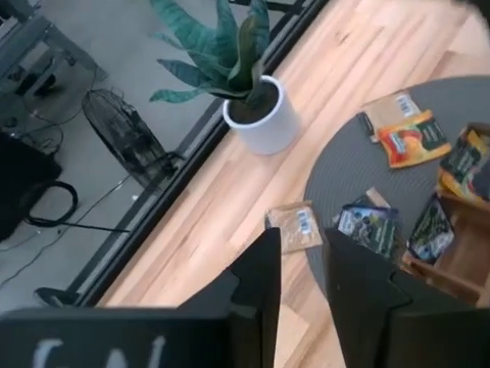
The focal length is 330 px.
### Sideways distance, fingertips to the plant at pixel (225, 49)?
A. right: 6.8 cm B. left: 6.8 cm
B. left: 6.8 cm

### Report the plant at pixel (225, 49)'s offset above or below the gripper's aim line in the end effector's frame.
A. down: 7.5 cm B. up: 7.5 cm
B. up: 7.5 cm

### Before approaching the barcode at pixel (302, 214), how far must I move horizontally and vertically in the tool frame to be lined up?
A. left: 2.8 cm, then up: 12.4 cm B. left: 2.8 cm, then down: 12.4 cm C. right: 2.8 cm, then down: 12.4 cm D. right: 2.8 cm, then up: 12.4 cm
C. right: 2.8 cm, then down: 12.4 cm

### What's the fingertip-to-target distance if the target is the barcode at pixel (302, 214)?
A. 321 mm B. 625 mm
A. 321 mm

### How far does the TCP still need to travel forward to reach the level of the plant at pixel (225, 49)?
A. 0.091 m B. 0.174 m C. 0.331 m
C. 0.331 m

